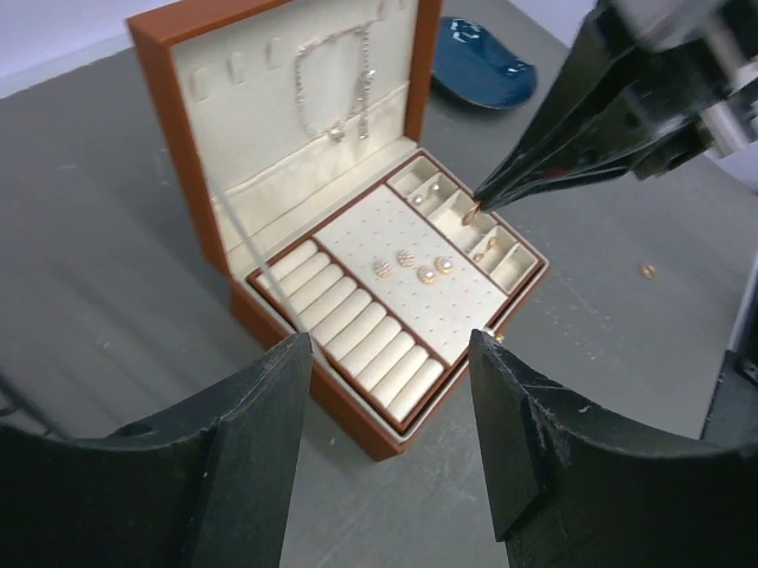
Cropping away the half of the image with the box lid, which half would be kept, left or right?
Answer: right
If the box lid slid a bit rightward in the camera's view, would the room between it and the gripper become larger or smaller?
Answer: smaller
